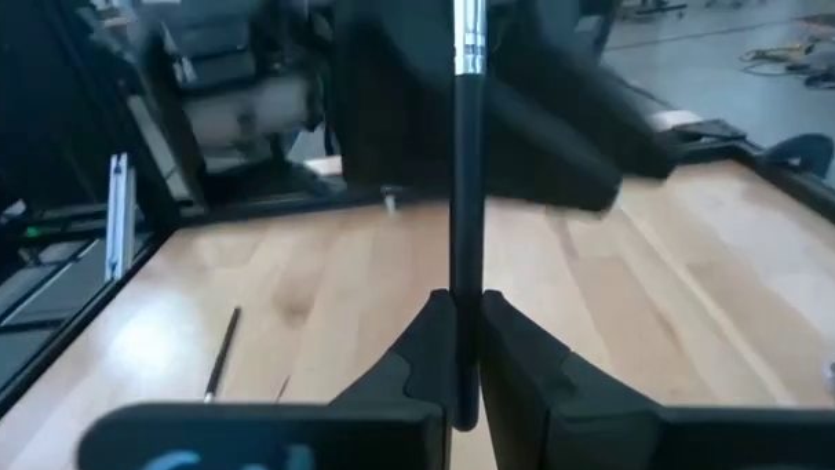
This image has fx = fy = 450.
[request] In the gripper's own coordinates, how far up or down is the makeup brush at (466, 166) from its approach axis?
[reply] Up 1.4 in.
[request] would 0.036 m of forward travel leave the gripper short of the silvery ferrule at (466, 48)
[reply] Nope.
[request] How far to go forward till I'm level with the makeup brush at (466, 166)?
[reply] Approximately 0.4 in.
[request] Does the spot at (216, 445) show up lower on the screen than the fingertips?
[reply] Yep.
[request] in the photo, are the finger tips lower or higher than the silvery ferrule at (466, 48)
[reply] Lower.
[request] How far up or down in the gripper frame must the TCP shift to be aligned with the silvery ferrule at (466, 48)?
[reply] Up 2.4 in.
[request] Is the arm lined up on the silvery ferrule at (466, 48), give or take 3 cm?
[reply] Nope.
